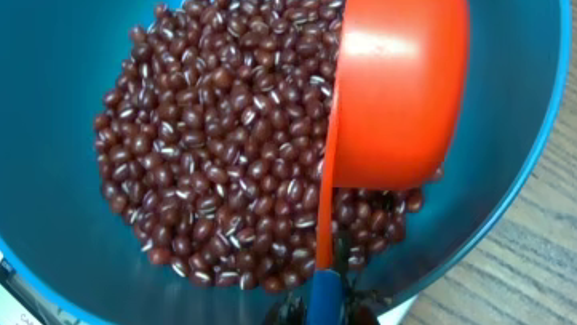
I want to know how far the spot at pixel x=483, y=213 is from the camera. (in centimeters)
11.6 centimeters
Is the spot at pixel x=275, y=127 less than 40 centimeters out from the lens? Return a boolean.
True
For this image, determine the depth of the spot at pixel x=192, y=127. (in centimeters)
18.0 centimeters
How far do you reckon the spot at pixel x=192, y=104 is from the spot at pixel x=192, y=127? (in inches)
0.4 inches
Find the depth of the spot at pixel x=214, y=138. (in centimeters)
17.8 centimeters
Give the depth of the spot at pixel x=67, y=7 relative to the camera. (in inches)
7.2 inches
